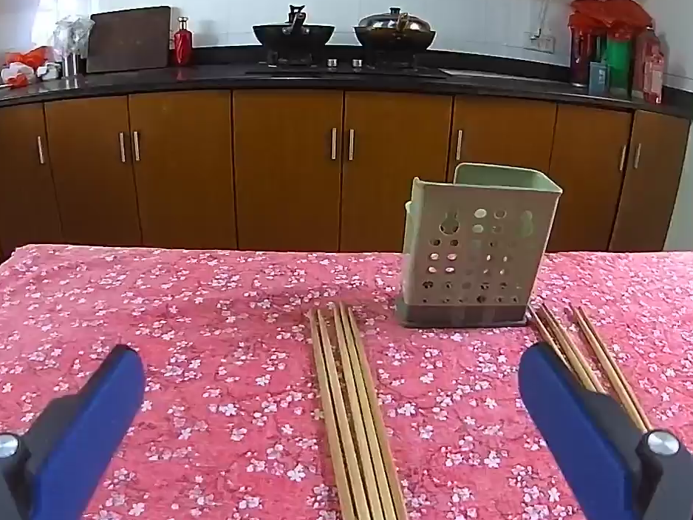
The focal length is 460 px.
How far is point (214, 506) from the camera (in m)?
0.23
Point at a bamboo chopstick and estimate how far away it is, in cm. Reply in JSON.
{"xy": [358, 340], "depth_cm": 39.5}
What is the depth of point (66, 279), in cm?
46.0
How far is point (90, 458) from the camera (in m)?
0.07
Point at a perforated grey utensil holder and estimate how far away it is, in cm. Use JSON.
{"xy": [477, 233], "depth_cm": 38.3}
